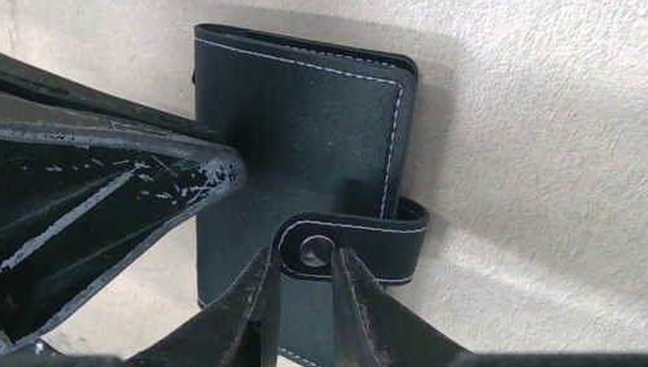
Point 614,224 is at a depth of 14.1 cm.
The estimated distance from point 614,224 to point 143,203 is 12.4 cm.
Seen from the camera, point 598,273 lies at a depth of 14.7 cm.
